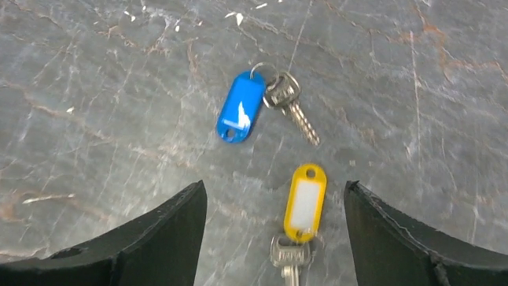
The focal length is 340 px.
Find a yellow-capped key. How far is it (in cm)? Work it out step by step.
Position in the image: (301, 213)
Edges: (297, 242), (313, 164)
Span in the image = √((313 − 297)² + (242 − 164)²) = 80 px
Physical span ≈ 5.0 cm
Distance from the camera = focal length × physical span ÷ span in the image = 340 × 5.0 ÷ 80 = 21.2 cm
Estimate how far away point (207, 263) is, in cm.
21.6
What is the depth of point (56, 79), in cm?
22.6
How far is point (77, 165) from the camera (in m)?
0.221
